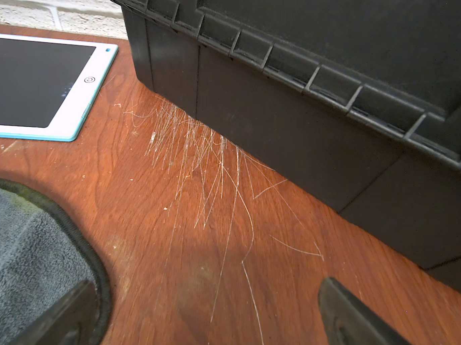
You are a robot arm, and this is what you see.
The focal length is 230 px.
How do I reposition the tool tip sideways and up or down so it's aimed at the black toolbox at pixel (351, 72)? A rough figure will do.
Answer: right: 77 mm; up: 75 mm
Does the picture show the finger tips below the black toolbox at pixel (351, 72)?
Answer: yes
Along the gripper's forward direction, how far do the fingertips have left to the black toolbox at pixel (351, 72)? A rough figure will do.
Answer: roughly 73 mm
